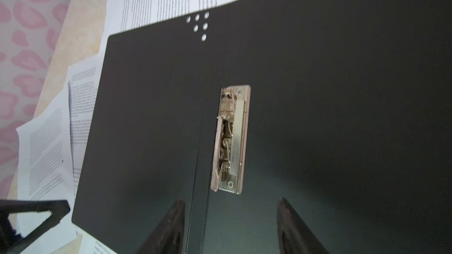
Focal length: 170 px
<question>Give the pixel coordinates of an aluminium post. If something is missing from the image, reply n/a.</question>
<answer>n/a</answer>
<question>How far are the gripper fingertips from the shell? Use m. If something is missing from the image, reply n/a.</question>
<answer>n/a</answer>
